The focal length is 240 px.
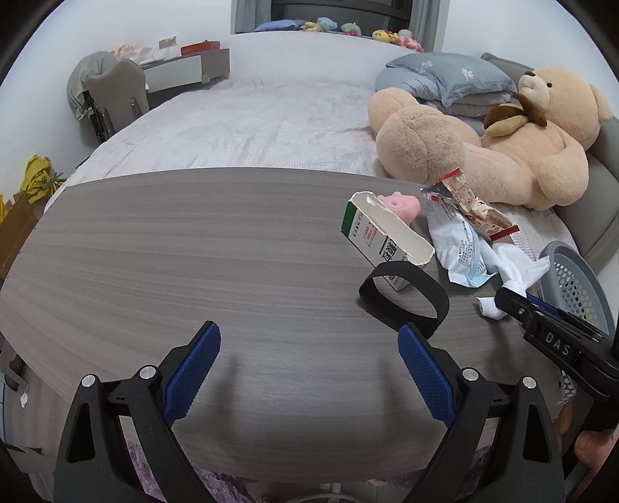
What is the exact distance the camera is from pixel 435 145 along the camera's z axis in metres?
0.325

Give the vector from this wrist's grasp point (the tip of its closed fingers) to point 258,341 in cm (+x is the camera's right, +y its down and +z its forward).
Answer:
(-3.4, 2.0, 1.9)

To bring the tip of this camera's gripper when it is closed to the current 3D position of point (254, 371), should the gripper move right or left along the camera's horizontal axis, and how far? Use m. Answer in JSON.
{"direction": "left", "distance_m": 0.035}

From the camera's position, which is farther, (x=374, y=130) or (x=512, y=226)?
(x=374, y=130)

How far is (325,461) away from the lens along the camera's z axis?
10.1cm

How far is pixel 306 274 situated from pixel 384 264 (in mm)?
63

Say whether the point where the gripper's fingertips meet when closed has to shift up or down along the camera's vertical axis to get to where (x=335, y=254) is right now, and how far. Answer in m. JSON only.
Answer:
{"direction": "up", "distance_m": 0.039}

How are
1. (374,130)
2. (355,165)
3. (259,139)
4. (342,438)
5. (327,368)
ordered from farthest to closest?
(374,130), (259,139), (355,165), (327,368), (342,438)

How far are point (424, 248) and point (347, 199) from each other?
11.8cm

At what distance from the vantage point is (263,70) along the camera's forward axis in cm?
124.6

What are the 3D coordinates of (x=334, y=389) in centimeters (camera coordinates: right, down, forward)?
(1.5, 8.1, 13.3)

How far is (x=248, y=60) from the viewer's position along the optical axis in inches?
46.52

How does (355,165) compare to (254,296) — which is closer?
(254,296)

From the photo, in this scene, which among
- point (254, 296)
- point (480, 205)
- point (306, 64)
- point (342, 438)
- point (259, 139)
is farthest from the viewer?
point (306, 64)

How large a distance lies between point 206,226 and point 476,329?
0.265 m

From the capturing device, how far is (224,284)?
0.575 feet

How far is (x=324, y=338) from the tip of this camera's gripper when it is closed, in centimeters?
3.2

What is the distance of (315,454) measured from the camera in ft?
0.343

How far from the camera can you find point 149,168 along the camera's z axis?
0.459 m

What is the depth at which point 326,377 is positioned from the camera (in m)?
0.137

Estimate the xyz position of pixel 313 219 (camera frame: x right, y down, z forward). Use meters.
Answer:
(0.004, -0.039, 0.228)

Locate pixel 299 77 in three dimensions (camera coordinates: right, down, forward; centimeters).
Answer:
(-7.2, -125.4, 129.1)

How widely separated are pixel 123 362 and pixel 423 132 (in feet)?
1.574

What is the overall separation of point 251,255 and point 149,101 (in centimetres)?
165.4

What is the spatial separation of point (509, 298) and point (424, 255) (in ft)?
0.310

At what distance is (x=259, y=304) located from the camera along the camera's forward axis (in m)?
0.167

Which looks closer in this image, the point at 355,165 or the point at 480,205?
the point at 480,205
